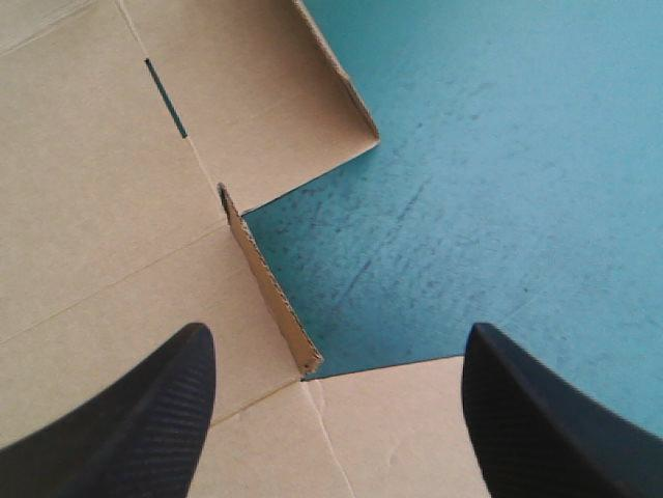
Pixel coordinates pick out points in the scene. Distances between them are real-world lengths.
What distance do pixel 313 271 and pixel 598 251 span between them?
0.532 ft

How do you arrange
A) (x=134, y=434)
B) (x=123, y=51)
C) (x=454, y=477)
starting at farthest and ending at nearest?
(x=123, y=51)
(x=454, y=477)
(x=134, y=434)

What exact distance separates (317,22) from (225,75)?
68 mm

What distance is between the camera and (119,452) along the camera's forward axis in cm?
7.2

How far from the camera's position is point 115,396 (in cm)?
8.6

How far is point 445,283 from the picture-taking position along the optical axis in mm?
295

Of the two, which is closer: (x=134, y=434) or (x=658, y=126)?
(x=134, y=434)

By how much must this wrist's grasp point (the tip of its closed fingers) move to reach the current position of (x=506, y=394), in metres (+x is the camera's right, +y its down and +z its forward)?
(0.031, -0.001, -0.027)

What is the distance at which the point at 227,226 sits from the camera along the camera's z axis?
1.021 feet

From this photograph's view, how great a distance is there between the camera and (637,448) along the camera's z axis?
0.234ft

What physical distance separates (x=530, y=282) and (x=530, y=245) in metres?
0.02

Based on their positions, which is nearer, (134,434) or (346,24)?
(134,434)

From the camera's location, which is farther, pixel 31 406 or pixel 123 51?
pixel 123 51

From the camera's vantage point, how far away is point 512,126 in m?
0.31

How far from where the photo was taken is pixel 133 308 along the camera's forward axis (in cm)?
30.6

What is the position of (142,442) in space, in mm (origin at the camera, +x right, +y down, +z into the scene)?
(-30, 34, 81)

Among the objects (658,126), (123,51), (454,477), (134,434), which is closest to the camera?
(134,434)

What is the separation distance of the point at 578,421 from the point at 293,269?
232 mm

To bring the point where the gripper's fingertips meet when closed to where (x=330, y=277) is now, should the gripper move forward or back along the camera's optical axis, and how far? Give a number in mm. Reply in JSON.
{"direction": "forward", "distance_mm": 179}

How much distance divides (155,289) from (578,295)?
0.24 meters

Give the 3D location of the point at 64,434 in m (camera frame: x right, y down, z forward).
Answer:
(-0.038, 0.030, 0.074)

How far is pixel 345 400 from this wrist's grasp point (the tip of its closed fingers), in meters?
0.18

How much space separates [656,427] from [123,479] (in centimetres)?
29.1

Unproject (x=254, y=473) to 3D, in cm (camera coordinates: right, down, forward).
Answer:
(-4.2, 13.6, 28.3)

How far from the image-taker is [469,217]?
30.1cm

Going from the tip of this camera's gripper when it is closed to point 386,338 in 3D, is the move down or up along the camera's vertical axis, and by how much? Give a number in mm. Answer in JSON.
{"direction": "down", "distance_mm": 33}

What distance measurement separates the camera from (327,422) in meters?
0.29
